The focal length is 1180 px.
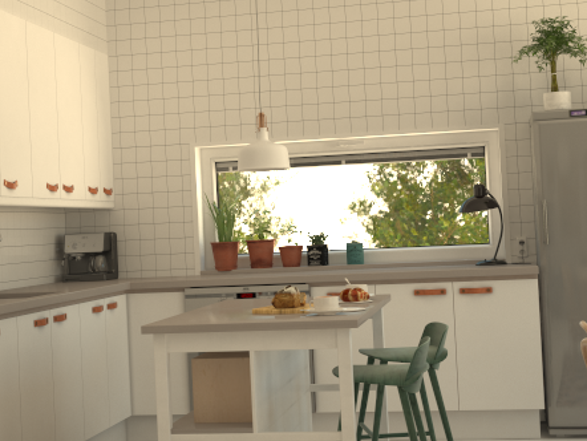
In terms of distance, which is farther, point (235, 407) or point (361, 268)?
point (361, 268)

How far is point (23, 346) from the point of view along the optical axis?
205 inches

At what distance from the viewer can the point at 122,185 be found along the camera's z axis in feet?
24.0

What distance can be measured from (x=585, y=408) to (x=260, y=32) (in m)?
2.88

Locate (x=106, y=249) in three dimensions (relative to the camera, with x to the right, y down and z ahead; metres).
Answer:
(-1.13, 0.17, 7.12)

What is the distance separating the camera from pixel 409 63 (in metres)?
7.01

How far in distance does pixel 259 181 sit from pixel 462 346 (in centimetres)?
173

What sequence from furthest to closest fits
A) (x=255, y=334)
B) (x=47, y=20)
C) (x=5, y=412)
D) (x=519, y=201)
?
(x=519, y=201) > (x=47, y=20) > (x=5, y=412) > (x=255, y=334)

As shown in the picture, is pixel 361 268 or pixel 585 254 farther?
pixel 361 268

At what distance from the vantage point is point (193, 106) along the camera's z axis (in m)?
7.23

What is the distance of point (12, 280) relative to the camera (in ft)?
21.4

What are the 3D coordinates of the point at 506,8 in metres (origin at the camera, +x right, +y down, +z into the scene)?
(1.24, -1.24, 6.92)

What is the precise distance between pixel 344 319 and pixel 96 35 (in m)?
3.57

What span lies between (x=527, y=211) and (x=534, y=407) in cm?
118

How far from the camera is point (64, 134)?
255 inches

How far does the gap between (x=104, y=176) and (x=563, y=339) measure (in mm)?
2850

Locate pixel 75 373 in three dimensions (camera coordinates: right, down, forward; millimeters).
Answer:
(-1087, 763, 5835)

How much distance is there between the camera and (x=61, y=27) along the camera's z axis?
21.4 feet

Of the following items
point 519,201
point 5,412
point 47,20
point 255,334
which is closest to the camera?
point 255,334

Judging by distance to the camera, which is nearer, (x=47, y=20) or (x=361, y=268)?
(x=47, y=20)

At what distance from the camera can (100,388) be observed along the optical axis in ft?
20.3

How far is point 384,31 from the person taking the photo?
704cm

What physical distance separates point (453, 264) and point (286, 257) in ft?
3.27
